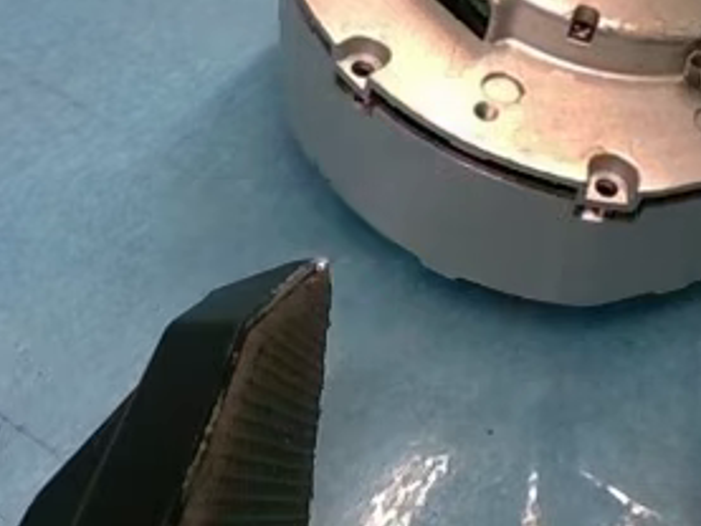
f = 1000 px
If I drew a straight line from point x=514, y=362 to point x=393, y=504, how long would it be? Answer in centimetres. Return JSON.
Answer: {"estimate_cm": 2.6}
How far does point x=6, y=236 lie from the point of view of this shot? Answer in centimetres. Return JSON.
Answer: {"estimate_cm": 14.7}
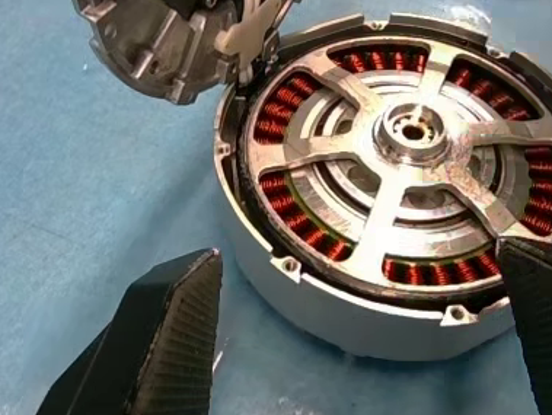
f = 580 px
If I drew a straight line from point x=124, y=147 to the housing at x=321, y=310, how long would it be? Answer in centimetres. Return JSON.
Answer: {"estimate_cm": 7.9}
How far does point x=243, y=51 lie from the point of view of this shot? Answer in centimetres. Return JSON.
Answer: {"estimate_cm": 12.9}
